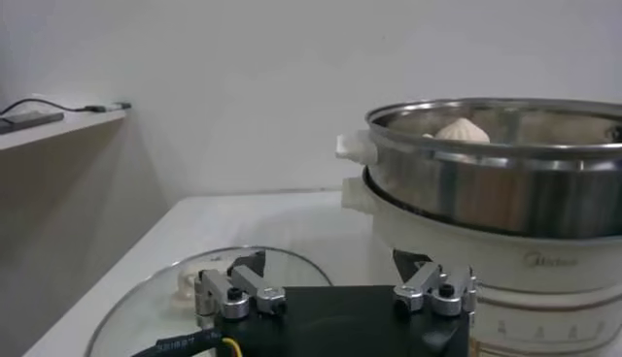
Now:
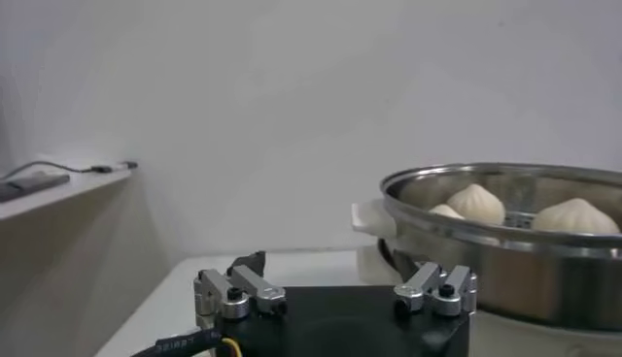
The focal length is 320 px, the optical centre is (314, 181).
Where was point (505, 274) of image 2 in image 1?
[479, 190]
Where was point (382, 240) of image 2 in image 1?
[366, 169]
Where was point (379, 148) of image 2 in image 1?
[374, 88]
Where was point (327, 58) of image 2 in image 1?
out of view
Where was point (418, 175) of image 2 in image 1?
[405, 110]
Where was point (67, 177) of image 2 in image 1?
[61, 115]
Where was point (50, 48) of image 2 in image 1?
out of view
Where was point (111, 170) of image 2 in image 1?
[105, 110]
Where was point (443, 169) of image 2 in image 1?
[430, 104]
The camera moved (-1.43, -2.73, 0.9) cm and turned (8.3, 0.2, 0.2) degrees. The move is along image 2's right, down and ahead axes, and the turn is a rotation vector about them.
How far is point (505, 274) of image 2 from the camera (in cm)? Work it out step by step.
Same point in image 1: (479, 190)
Lens distortion: small
With the camera's turn undone = (479, 190) rotated by (-8.3, -0.2, -0.2) degrees = (480, 236)
Disparity in y = 236 - 274 = -38 px
Pixels from centre = 236 - 181 = 55 px
Depth = (focal length × move down - pixels from centre × move ahead) / disparity = (320 × (-2.73) - 55 × 0.9) / (-38) = (-873.6 - 49.5) / (-38) = -923.1 / (-38) = 24.3 cm
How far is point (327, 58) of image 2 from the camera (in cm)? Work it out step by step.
Same point in image 1: out of view, so can't triangulate
Depth by eye ≈ 63.9 cm
